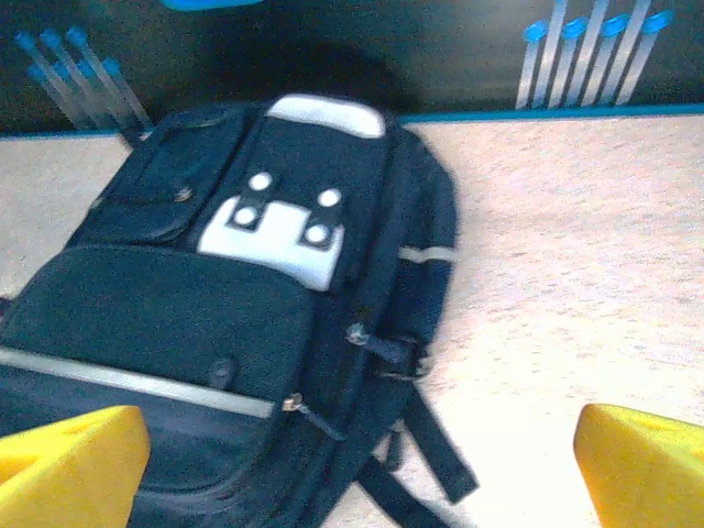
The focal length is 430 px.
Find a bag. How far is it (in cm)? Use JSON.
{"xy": [245, 290], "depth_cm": 30.0}
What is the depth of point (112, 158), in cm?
57.2
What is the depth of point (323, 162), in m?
0.371
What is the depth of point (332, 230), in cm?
33.9
